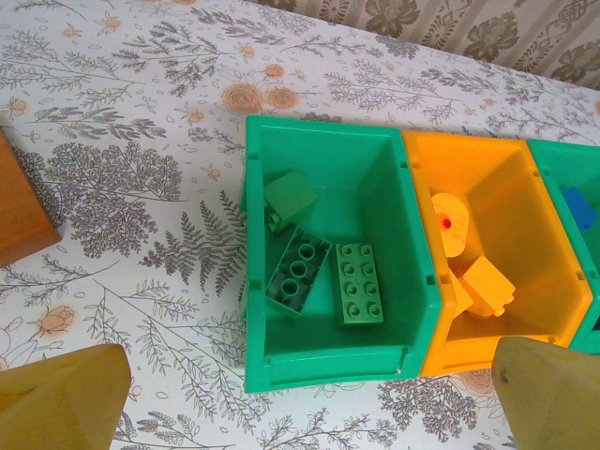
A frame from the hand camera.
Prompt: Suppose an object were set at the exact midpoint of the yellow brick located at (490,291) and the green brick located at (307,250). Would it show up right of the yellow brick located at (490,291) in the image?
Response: No.

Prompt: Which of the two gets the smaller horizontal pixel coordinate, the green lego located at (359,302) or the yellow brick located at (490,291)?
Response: The green lego.

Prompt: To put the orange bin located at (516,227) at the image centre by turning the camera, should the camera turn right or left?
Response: Right.

